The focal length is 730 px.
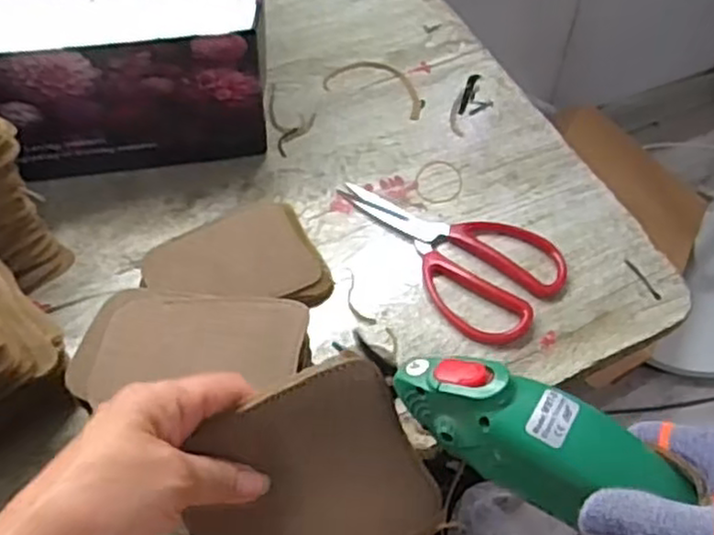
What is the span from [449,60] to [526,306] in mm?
302

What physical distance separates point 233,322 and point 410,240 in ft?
0.635

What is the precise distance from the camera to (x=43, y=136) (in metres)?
0.576

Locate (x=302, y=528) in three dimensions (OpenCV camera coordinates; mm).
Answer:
(-25, 120, 332)

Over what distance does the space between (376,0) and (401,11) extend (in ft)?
0.108

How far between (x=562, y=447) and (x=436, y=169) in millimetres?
387

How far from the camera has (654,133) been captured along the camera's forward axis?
150.7 centimetres

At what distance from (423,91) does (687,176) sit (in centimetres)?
93.8

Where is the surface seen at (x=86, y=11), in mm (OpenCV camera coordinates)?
(-259, -246, 755)

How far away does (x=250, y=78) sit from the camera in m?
0.572

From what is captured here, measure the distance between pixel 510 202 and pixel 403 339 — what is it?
16.4 centimetres

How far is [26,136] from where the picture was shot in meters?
0.570

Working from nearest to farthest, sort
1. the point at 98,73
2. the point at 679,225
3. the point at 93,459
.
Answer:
the point at 93,459, the point at 98,73, the point at 679,225

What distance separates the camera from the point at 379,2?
2.555 ft

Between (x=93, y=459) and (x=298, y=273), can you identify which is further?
(x=298, y=273)

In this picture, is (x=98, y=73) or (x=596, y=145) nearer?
(x=98, y=73)

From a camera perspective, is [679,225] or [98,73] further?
[679,225]

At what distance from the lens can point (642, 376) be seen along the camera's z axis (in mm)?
1098

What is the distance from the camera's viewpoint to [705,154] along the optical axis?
4.741ft

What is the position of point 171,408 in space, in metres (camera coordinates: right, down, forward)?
(-0.076, 0.059, 0.308)

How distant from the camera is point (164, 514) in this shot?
283mm

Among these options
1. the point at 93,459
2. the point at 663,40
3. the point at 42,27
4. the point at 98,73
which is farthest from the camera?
the point at 663,40

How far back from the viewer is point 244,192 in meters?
0.612
